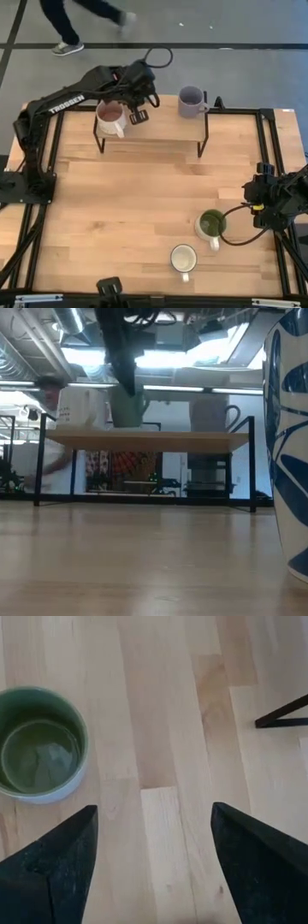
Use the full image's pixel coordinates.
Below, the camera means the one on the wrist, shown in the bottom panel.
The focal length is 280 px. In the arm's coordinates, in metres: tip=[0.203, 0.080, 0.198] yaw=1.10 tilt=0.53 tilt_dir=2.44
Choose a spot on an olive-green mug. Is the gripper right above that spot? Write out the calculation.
Olive-green mug: pixel (27, 743)
Where the gripper would land: (113, 815)
Gap right in the image ≈ -0.097 m
Gap up in the image ≈ 0.078 m
Image right, in the arm's axes = (cos(yaw), sin(yaw)) = (cos(1.10), sin(1.10)) = (0.454, 0.891)
Image up, in the arm's axes = (-sin(yaw), cos(yaw)) = (-0.891, 0.454)
Move = gap right × image right + gap up × image up = -0.097 × (0.454, 0.891) + 0.078 × (-0.891, 0.454) = (-0.114, -0.051) m
New position = tip + move = (0.203, 0.080) + (-0.114, -0.051) = (0.089, 0.029) m
Distance to move = √((-0.114)² + (-0.051)²) = 0.125 m
Lined up (within 0.02 m)? 0.125 ≥ 0.02, so no
